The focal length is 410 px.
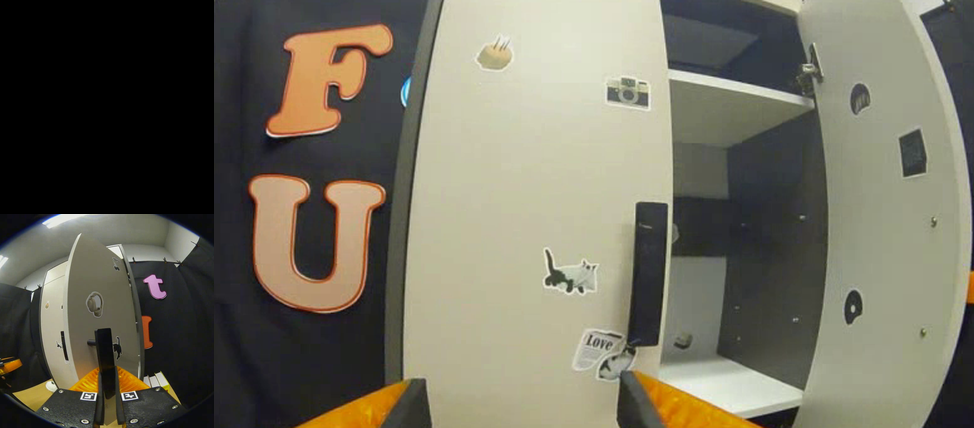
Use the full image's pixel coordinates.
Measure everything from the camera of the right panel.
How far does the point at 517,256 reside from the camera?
1.161ft

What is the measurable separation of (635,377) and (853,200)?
39.0cm

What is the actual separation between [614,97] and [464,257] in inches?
9.02

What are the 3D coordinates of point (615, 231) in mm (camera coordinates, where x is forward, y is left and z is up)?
(372, -21, -19)

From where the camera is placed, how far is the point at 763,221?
606 millimetres

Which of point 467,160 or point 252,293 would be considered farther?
point 252,293

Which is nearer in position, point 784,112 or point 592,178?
point 592,178

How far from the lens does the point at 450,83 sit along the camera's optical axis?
1.167ft

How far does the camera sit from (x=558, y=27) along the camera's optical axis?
1.265 feet

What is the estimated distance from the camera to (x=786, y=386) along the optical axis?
0.472 meters

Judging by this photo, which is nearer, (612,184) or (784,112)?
(612,184)

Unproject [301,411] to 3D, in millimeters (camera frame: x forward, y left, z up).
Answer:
(672, 678, -568)

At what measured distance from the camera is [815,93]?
0.463 metres

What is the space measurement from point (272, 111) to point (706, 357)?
1.082 meters

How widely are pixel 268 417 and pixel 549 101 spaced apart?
1088 mm

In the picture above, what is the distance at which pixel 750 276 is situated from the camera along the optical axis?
63.2 cm

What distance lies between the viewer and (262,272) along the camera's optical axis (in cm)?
64.4
